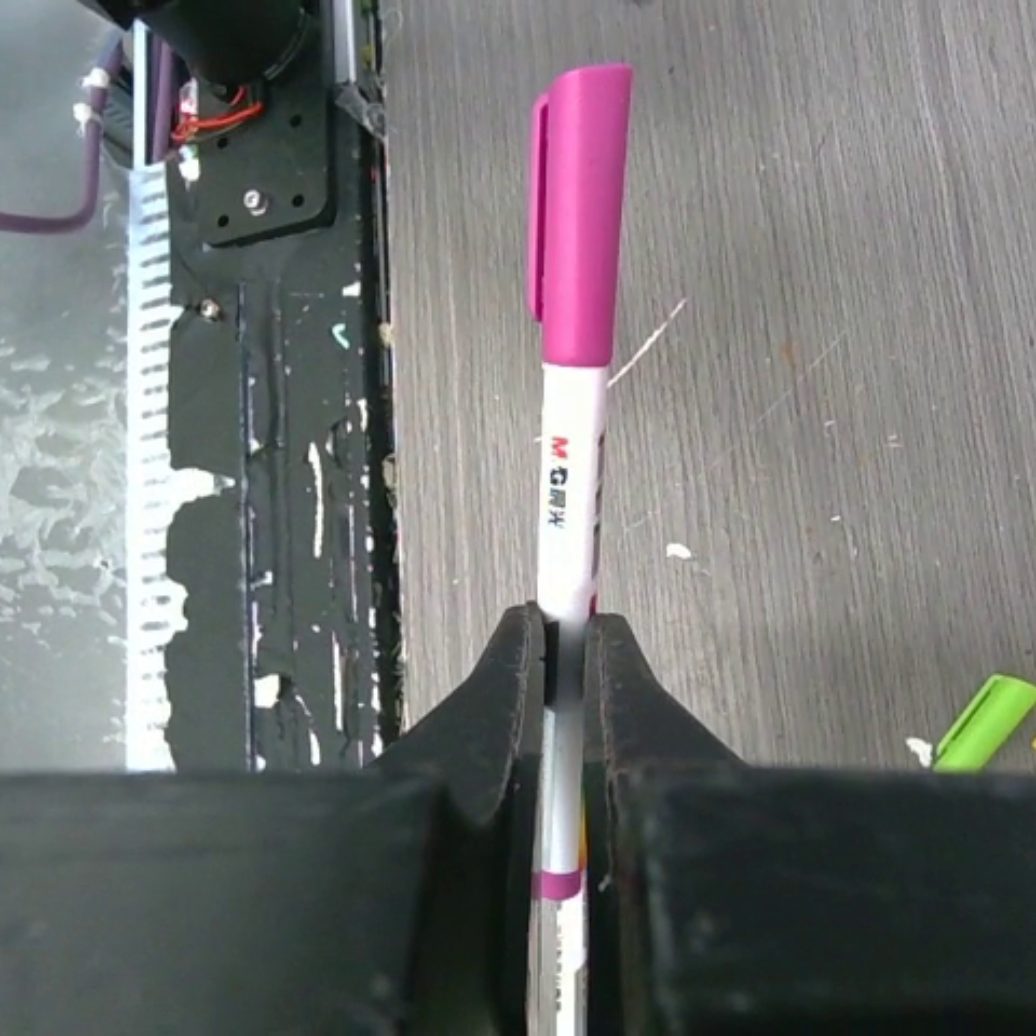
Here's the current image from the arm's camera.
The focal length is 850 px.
- How long is the magenta cap at x=579, y=134?
- 4.1 cm
- distance the magenta cap at x=579, y=134 and the green cap at x=1006, y=700
- 23.0 cm
